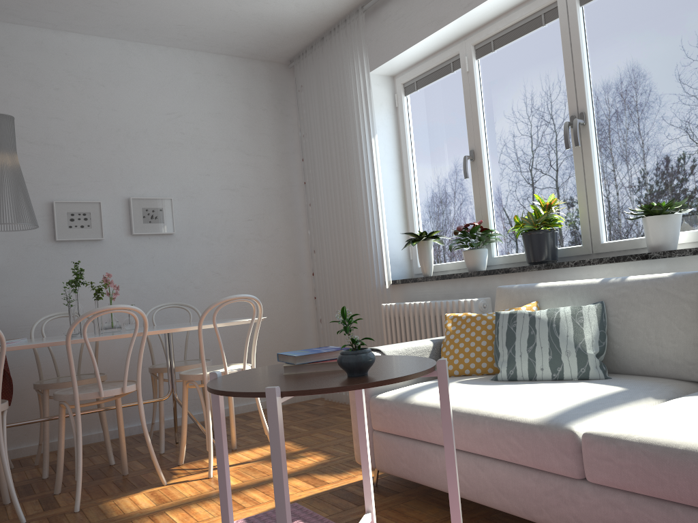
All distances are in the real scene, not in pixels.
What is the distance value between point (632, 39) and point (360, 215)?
207 centimetres

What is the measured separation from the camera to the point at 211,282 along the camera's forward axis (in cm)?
475

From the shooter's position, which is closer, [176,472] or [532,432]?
[532,432]

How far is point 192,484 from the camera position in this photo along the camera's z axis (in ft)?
9.83

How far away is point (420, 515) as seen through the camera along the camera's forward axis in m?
2.32

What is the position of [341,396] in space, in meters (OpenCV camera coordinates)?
(-0.06, 0.99, 4.80)

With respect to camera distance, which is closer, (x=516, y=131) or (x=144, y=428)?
(x=144, y=428)

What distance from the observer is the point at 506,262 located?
368 cm

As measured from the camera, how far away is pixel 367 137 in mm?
4284

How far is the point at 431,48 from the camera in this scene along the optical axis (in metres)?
4.01

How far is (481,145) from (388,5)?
122cm

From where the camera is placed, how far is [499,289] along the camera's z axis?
304cm

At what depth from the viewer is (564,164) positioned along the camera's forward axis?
3341 millimetres

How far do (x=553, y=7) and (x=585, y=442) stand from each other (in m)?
2.55

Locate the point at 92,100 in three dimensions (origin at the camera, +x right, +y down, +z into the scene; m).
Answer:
(-1.85, -1.24, 4.36)

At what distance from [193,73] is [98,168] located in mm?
1103

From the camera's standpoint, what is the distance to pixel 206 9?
416 centimetres

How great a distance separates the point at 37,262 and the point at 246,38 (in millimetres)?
2263

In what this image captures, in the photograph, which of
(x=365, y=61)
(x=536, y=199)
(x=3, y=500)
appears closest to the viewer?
(x=3, y=500)

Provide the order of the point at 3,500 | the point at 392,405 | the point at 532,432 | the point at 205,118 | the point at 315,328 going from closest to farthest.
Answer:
1. the point at 532,432
2. the point at 392,405
3. the point at 3,500
4. the point at 205,118
5. the point at 315,328

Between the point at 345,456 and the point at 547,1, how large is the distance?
2720 mm

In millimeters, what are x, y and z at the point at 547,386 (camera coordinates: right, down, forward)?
(732, 423, 2234)

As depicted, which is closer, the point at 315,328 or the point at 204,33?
the point at 204,33
